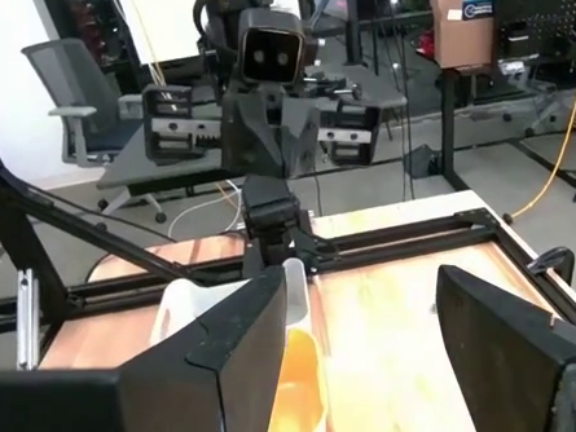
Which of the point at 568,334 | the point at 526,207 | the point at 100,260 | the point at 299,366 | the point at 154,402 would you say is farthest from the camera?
the point at 526,207

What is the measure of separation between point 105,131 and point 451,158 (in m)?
2.23

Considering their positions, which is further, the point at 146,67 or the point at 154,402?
the point at 146,67

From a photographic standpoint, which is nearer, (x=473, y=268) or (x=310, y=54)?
(x=310, y=54)

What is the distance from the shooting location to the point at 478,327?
0.08 meters

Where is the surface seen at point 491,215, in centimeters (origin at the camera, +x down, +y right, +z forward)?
(-0.1, 36.4, 71.7)

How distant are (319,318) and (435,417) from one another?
21.4 cm

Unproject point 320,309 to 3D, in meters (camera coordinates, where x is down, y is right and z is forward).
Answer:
(0.141, 0.050, 0.629)

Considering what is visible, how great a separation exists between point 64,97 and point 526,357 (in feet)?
9.52

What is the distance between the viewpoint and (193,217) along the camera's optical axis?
9.320 feet

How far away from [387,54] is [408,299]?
3.24 metres

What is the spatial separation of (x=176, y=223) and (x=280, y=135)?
2622 mm

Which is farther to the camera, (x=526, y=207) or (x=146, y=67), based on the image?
(x=146, y=67)

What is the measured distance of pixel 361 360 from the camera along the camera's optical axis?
0.53 metres

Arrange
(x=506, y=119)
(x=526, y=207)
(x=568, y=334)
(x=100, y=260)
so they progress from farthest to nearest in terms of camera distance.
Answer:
1. (x=506, y=119)
2. (x=526, y=207)
3. (x=100, y=260)
4. (x=568, y=334)

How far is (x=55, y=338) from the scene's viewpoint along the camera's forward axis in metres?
0.68

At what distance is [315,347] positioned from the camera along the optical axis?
46.9 cm

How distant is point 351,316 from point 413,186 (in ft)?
7.33

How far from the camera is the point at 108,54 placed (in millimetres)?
3375

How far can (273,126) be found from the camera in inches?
12.93

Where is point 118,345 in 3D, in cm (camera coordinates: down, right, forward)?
(19.0, -24.6, 63.8)

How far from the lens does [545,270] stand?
57.5 centimetres

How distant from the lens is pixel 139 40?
289.9cm
